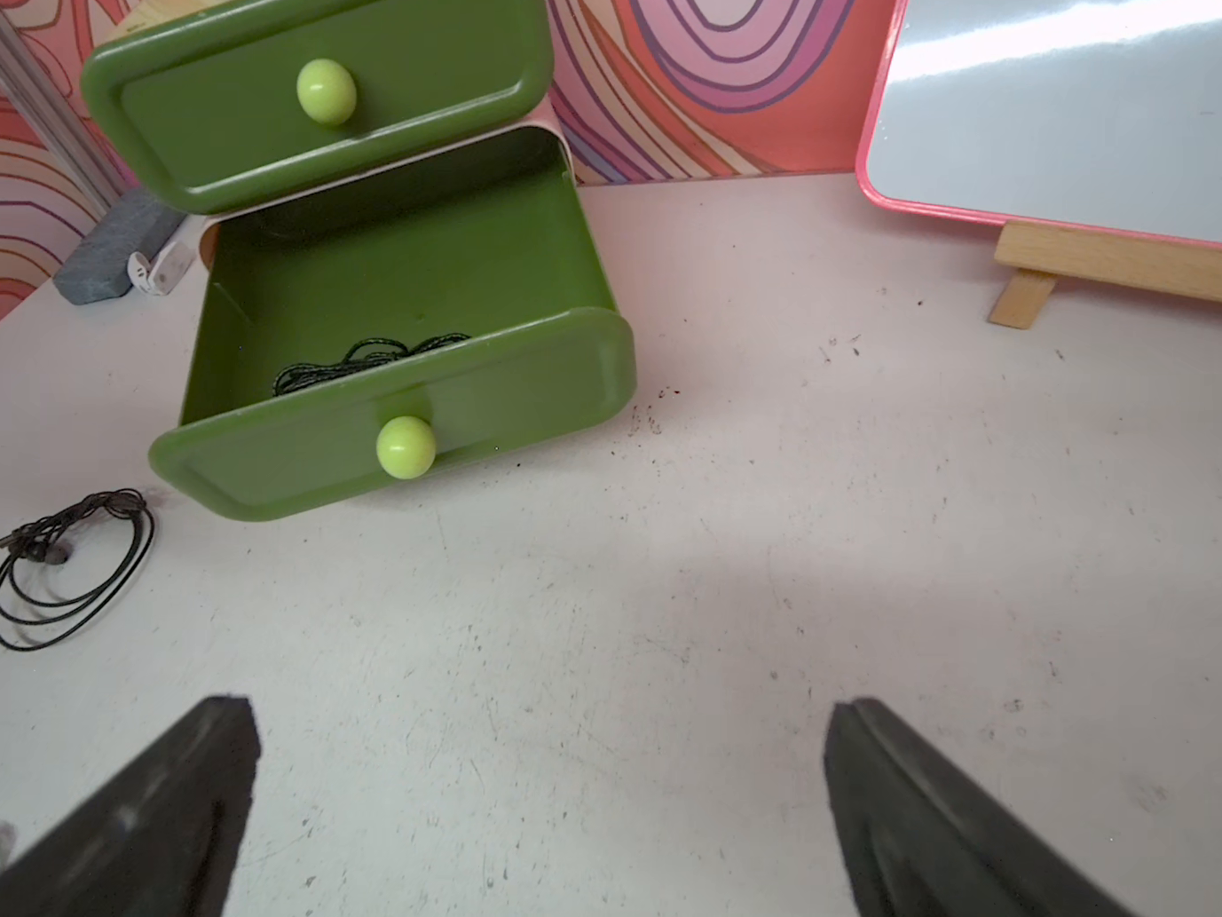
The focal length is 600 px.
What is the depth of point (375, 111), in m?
0.28
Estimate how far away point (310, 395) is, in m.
0.24
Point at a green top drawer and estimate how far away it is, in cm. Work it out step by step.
Position in the image: (429, 15)
Edge pixels: (115, 146), (543, 3)
Size in the image = sqrt((543 - 115)^2 + (146 - 3)^2) = 451 px
True size ≈ 20.1 cm
Distance from the camera = focal length * true size / size in the image = 600 * 20.1 / 451 = 26.7 cm
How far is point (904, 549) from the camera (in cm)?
27.2
